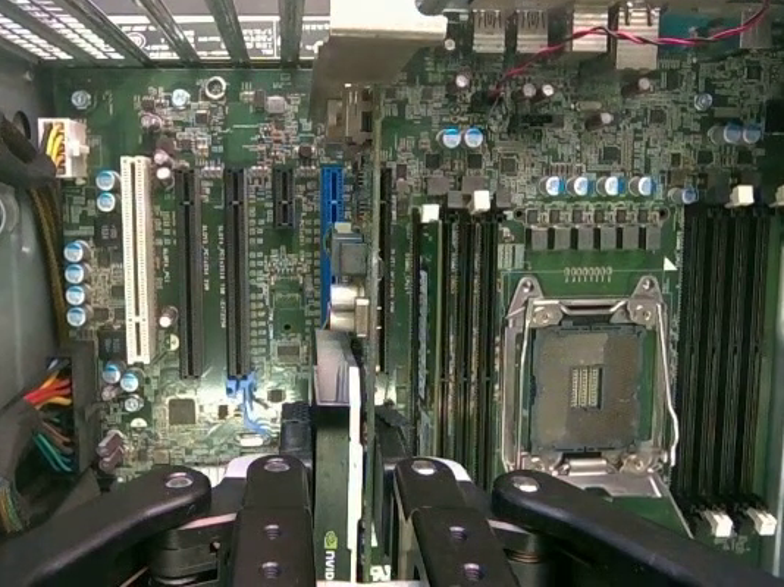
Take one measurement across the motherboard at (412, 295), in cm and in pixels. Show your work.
Actual size ≈ 31.5 cm
Edges: (71, 286), (774, 305)
Size in pixels = √((774 - 71)² + (305 - 286)²) = 703 px
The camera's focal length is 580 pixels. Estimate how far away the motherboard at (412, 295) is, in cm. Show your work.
Distance = focal length × actual size / size in pixels = 580 × 31.5 / 703 = 26.0 cm
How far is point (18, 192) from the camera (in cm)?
22.1
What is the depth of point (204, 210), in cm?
24.8
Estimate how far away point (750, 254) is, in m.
0.259
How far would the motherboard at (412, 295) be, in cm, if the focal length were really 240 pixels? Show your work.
Distance = focal length × actual size / size in pixels = 240 × 31.5 / 703 = 10.8 cm
